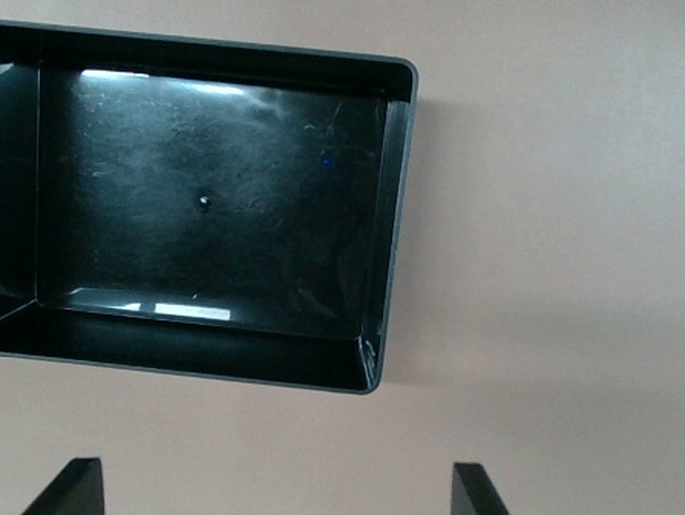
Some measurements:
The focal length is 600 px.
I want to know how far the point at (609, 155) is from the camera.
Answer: ~51.2 cm
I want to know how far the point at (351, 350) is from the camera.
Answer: ~52.4 cm
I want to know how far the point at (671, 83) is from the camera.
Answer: ~50.3 cm
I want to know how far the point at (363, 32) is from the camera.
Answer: ~49.6 cm
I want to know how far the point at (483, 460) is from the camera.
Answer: ~55.9 cm
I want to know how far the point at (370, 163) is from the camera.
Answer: ~51.2 cm
